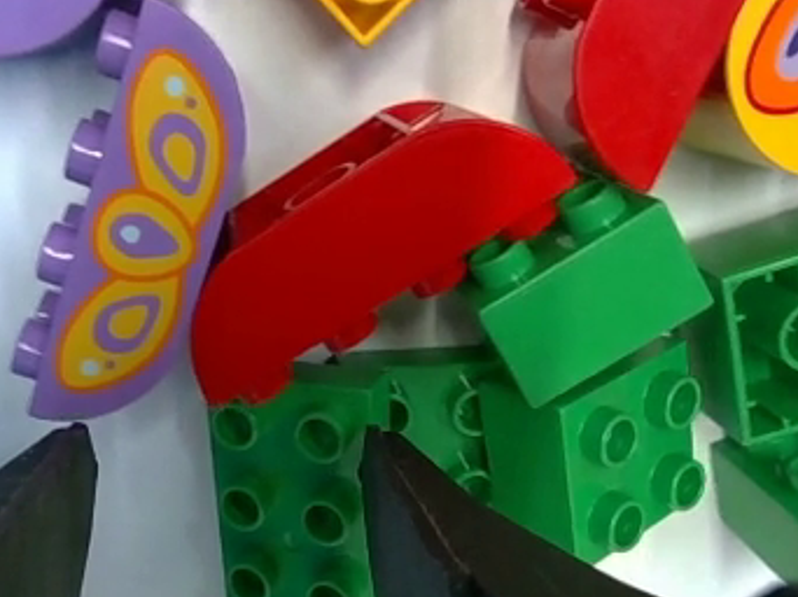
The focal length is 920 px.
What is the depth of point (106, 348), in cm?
13.6
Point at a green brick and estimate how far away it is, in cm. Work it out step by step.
Location: (565, 301)
Endpoints: (488, 338), (678, 228)
Size in pixels = √((678 - 488)² + (338 - 228)²) = 220 px
True size ≈ 3.2 cm
Depth = focal length × true size / size in pixels = 920 × 3.2 / 220 = 13.4 cm
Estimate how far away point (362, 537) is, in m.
0.155
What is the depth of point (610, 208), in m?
0.134
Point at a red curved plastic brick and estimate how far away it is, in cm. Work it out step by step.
Location: (374, 220)
Endpoints: (191, 345), (522, 131)
Size in pixels = √((522 - 191)² + (345 - 131)²) = 394 px
True size ≈ 5.7 cm
Depth = focal length × true size / size in pixels = 920 × 5.7 / 394 = 13.3 cm
